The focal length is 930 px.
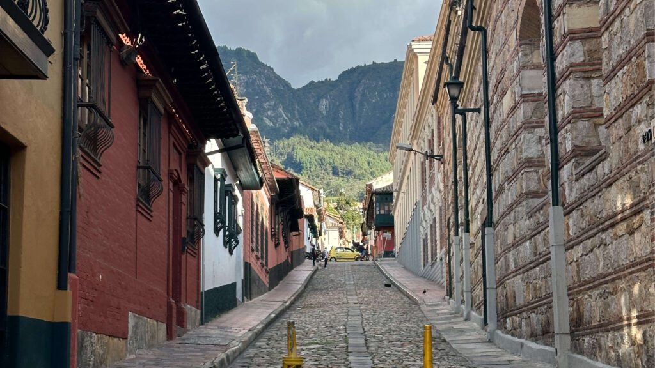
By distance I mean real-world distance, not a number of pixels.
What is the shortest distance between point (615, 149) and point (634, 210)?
0.74 meters

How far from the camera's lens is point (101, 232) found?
407 inches

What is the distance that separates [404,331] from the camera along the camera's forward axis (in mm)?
16859

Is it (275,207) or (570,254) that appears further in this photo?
(275,207)

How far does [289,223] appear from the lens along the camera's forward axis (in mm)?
48219

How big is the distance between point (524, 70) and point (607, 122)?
453cm

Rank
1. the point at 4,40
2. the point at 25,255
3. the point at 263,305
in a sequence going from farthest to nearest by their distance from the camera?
1. the point at 263,305
2. the point at 25,255
3. the point at 4,40

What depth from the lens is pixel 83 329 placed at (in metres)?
9.48

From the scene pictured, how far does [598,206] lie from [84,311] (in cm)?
526

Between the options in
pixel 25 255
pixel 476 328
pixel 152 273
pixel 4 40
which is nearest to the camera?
pixel 4 40

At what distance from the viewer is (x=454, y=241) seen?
21.3 meters

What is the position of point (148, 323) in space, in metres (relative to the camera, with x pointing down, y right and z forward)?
(1.94, -2.49, 12.96)

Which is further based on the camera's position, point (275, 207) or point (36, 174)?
point (275, 207)

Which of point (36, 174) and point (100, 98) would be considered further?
point (100, 98)

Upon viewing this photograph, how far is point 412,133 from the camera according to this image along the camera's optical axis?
4303 cm

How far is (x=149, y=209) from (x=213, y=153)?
5084mm

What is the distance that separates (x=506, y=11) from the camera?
45.7 ft

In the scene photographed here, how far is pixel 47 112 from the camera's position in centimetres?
786

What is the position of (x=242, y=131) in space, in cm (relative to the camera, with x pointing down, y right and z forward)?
(-105, -168, 1850)

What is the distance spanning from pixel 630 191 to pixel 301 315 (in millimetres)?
14066

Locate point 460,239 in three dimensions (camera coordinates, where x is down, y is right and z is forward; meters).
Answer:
(1.27, 3.05, 21.47)

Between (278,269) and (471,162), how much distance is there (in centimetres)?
2034

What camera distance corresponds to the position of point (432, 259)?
3453 centimetres
